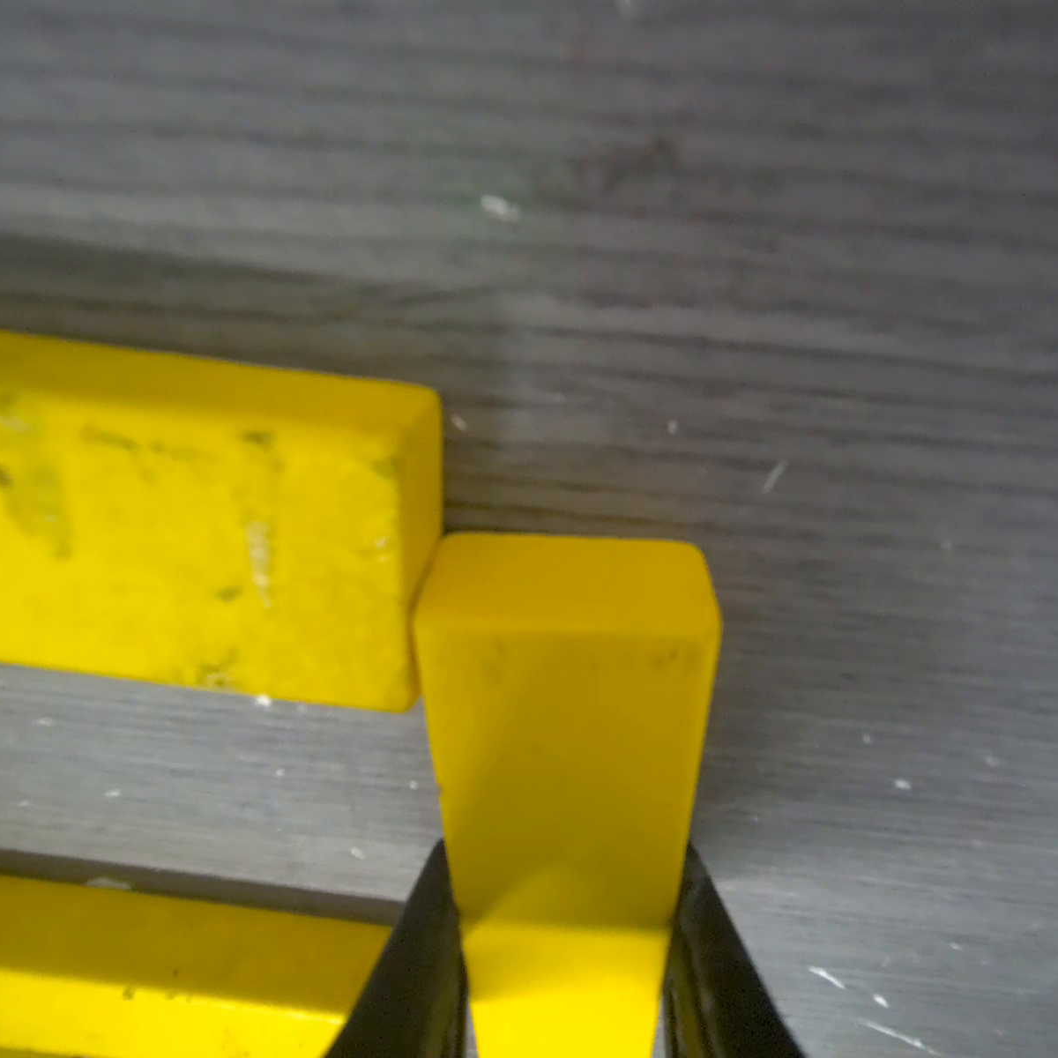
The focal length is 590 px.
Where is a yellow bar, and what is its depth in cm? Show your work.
Pixel: (55, 504)
Endpoints: (71, 669), (113, 349)
Size in pixels = sqrt((113 - 71)**2 + (669 - 349)**2) = 323 px
Physical size ~ 3.1 cm
Distance = focal length * physical size / size in pixels = 590 * 3.1 / 323 = 5.7 cm
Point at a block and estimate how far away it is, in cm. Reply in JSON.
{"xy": [55, 967], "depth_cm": 9.8}
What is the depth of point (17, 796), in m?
0.098
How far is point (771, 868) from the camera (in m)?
0.093
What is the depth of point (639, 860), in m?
0.073
